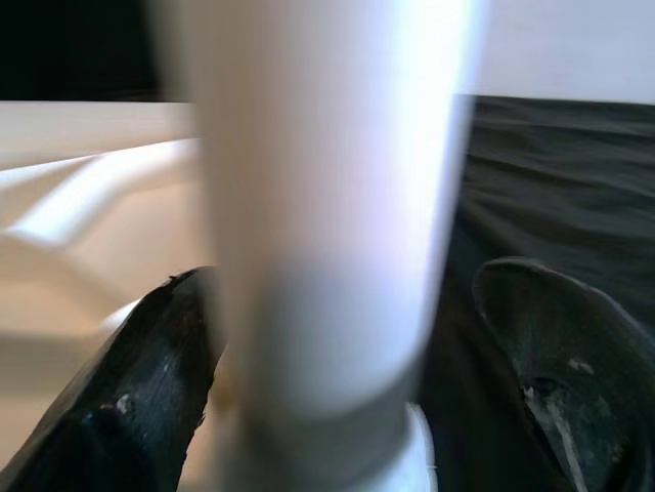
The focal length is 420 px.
Question: Which one is less deep in the scene, pixel (490, 313) or pixel (158, 346)?
Answer: pixel (158, 346)

Question: Quick one: depth of pixel (214, 371) in mm? Leave out the unit.
Answer: 71

Question: Where along the depth axis is pixel (187, 312), counting from the camera in mm? Leave out the unit.
Answer: 66

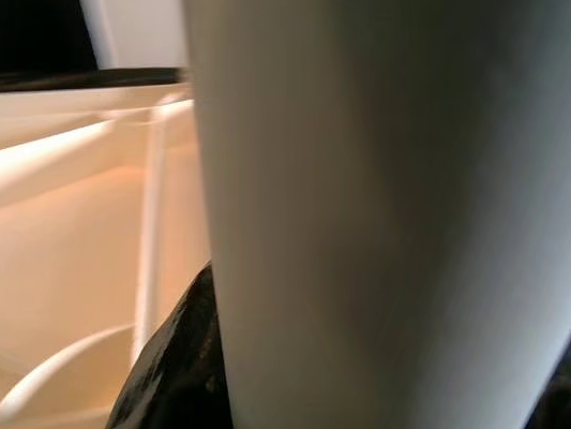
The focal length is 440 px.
Question: Which one is less deep in the scene, pixel (386, 75) or pixel (188, 319)?
Answer: pixel (386, 75)

Question: Quick one: depth of pixel (487, 281) in mm? Leave out the unit.
Answer: 52

Question: Where along the depth axis is pixel (334, 186), counting from the camera in mm? Leave out the unit.
Answer: 51

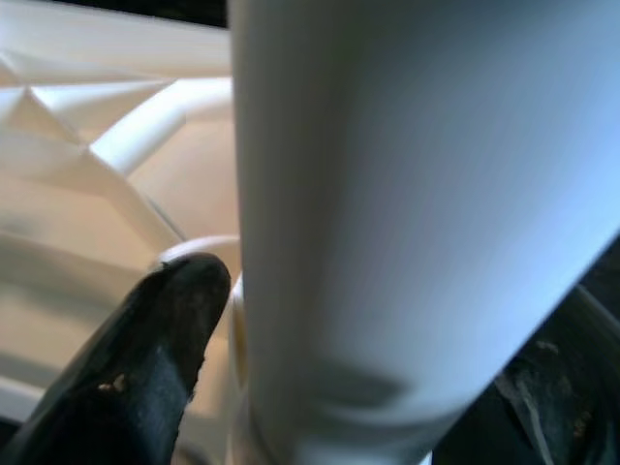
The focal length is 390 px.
Question: Which one is less deep in the scene, pixel (402, 78) or pixel (570, 370)?
Answer: pixel (402, 78)

Question: Quick one: depth of pixel (576, 326) in mm? Leave out the unit.
Answer: 67

Question: Where along the depth axis is pixel (325, 424), counting from the camera in mm? Leave out the unit.
Answer: 64

